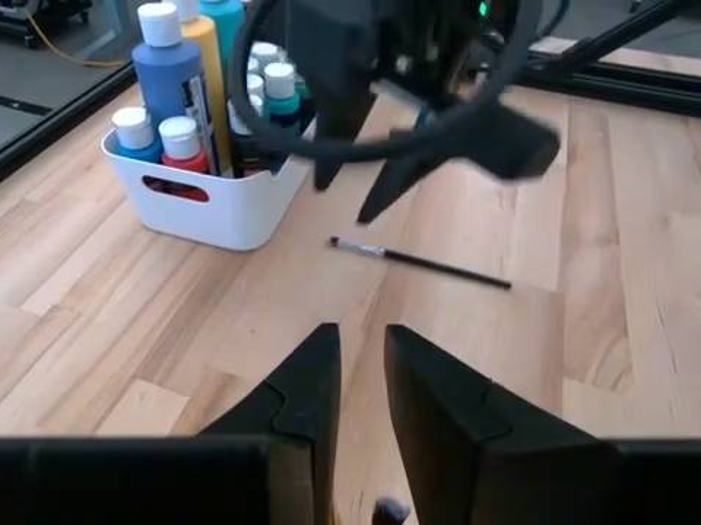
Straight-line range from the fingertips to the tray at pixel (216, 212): 283 millimetres.
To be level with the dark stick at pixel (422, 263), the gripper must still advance 282 millimetres.
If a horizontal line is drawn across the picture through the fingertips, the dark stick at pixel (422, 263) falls above it.
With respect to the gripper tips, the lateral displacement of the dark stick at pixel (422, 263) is 75 millimetres to the right.
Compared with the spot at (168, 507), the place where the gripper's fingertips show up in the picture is higher.
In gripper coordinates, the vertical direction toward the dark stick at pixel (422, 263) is down.
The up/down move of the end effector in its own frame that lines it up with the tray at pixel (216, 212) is 31 millimetres down.
